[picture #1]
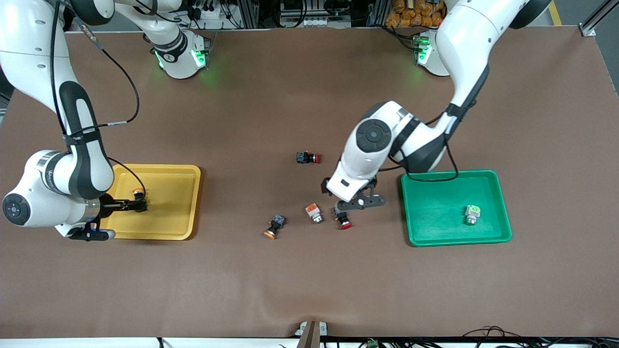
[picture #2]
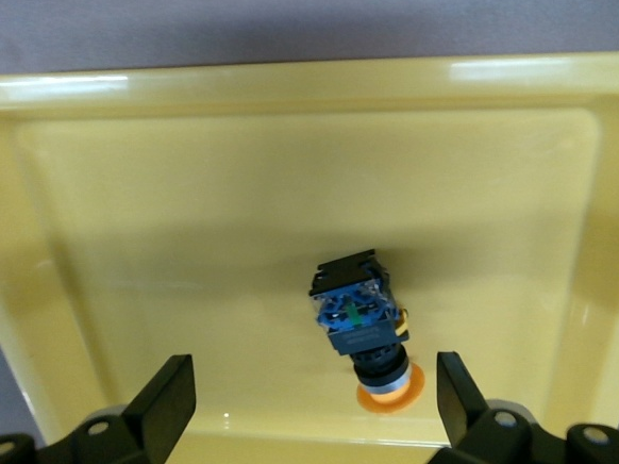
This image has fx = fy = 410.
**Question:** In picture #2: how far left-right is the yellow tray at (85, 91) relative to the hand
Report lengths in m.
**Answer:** 0.094 m to the left

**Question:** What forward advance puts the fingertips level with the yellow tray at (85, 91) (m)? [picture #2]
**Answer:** 0.016 m

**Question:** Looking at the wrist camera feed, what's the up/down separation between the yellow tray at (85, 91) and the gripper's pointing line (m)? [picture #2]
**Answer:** 0.107 m up

